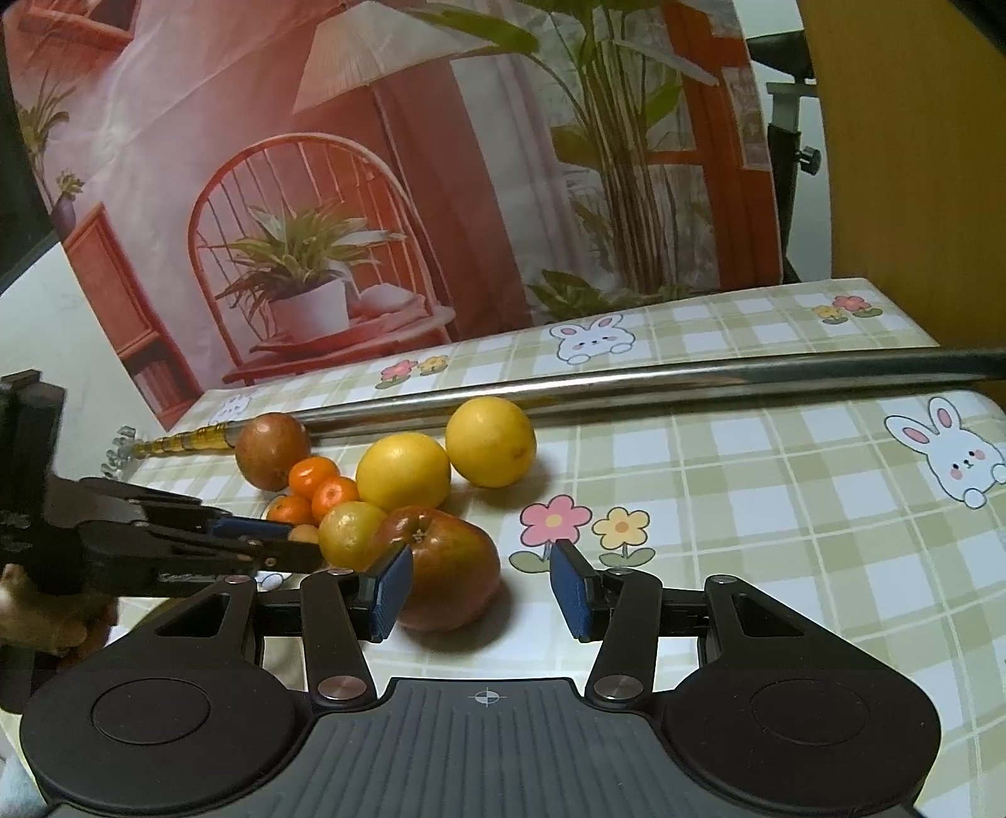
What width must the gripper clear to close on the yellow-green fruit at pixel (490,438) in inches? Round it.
About 2in across.
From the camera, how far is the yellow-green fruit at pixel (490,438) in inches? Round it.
About 11in from the camera.
